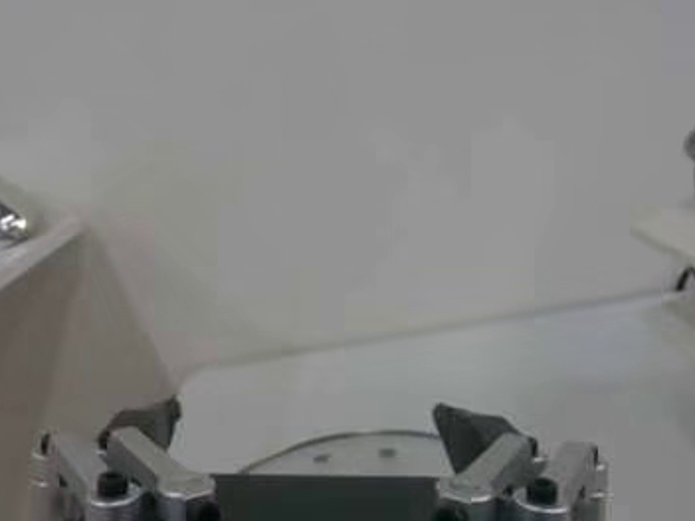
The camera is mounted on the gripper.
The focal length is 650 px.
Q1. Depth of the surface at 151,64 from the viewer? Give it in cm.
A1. 64.9

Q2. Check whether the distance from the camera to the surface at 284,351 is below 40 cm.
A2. nope

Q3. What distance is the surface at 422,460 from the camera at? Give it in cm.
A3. 51.9

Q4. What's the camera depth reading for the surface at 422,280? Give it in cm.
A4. 71.2

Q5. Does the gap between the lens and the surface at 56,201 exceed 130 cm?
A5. nope

